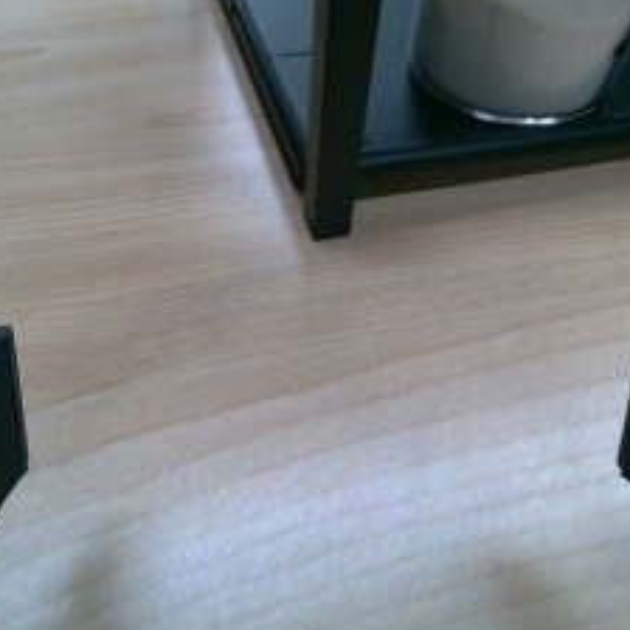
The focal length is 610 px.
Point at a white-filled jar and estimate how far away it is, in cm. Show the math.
Position in the image: (518, 35)
Opposite edges: (412, 47), (617, 47)
Size in pixels = 617 − 412 = 205 px
Physical size ≈ 5.2 cm
Distance = focal length × physical size / size in pixels = 610 × 5.2 / 205 = 15.5 cm
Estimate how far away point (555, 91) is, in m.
0.158
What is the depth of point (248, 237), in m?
0.159
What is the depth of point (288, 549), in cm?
11.0
